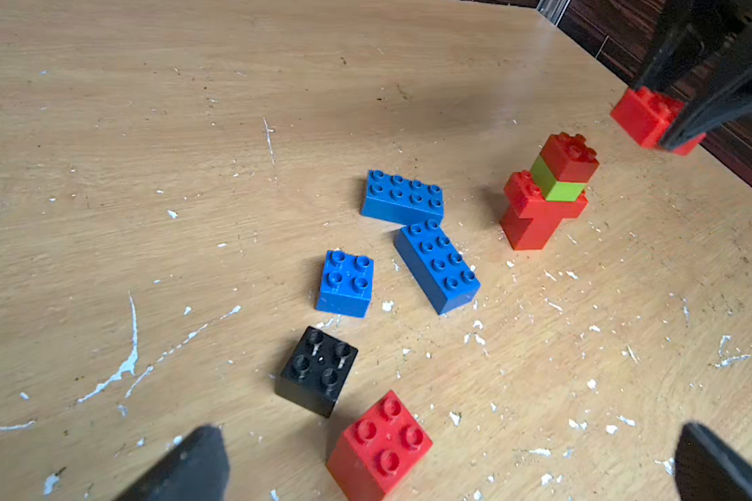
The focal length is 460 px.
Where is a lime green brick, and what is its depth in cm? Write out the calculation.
Position in the image: (558, 192)
Edge pixels: (531, 169), (576, 198)
Apparent size = sqrt((576 - 531)^2 + (198 - 169)^2) = 54 px
True size: about 4.2 cm
Depth = focal length * true size / apparent size = 460 * 4.2 / 54 = 35.8 cm
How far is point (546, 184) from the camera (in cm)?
35.7
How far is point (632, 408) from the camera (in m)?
0.326
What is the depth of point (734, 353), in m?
0.410
